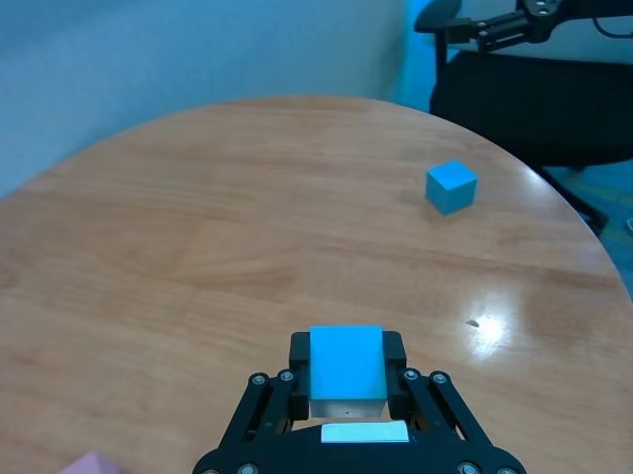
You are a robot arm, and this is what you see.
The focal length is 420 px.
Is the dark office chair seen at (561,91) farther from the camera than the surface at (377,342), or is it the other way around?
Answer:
The dark office chair seen at (561,91).
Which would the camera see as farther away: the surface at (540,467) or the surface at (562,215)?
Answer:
The surface at (562,215).
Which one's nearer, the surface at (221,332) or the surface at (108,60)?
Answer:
The surface at (221,332).
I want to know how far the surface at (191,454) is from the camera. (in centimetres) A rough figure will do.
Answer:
About 25 centimeters.
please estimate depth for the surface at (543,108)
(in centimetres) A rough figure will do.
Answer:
About 102 centimeters.
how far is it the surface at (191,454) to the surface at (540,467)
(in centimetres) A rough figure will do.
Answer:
About 20 centimeters.
